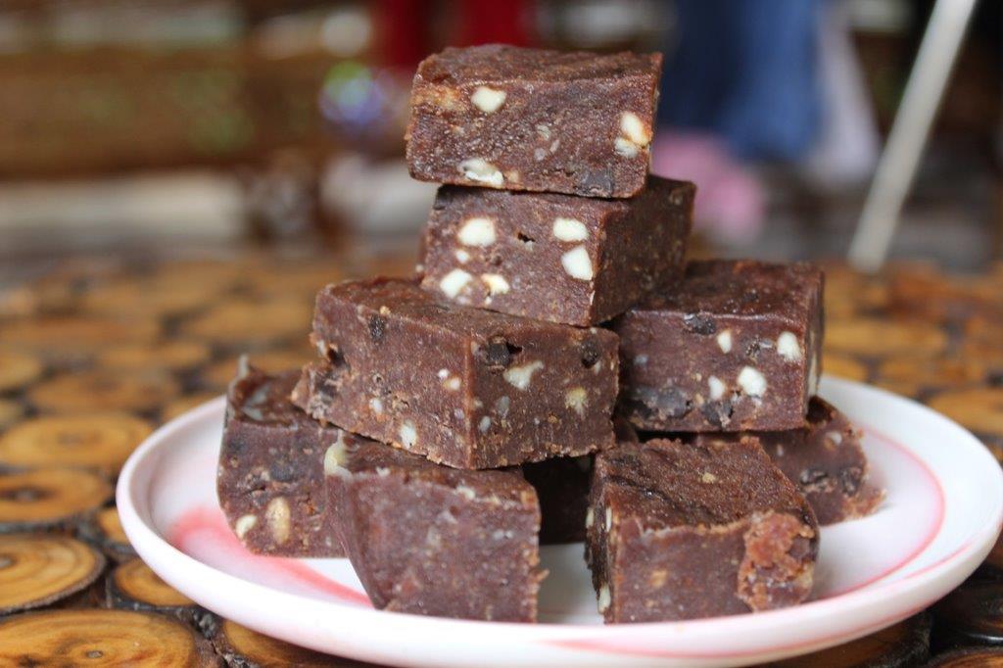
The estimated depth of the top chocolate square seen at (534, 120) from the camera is 11in.
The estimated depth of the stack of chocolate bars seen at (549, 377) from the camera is 11in.
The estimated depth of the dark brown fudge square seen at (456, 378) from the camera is 10in.
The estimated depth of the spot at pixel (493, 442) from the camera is 11in.
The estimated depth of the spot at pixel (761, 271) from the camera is 12in.
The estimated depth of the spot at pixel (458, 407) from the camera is 10in.
